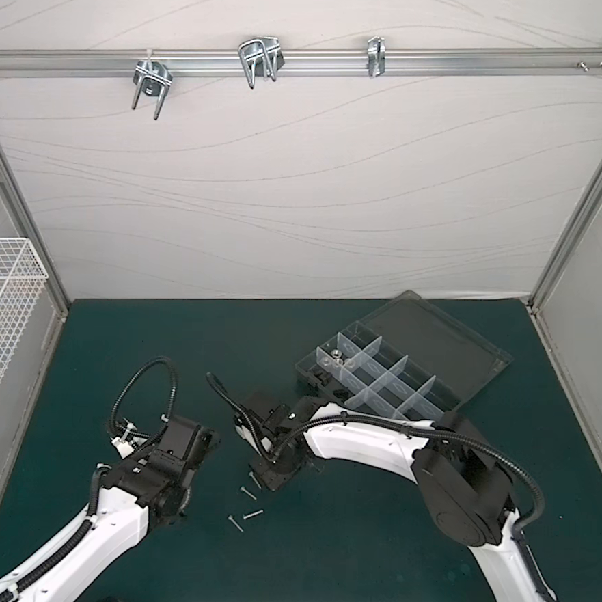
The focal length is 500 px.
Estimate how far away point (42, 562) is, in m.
0.471
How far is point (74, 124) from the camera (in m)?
0.931
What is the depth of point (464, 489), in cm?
54.1
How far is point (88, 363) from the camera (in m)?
1.128
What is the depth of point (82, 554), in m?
0.491
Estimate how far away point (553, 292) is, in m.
1.234
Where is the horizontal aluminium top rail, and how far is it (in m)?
(238, 61), 0.691 m
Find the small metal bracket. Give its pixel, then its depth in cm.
(377, 65), 80.3 cm
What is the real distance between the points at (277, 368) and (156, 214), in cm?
42.2
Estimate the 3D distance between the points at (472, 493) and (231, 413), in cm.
37.1
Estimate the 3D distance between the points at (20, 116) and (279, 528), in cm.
88.6
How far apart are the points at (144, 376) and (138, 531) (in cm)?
23.7
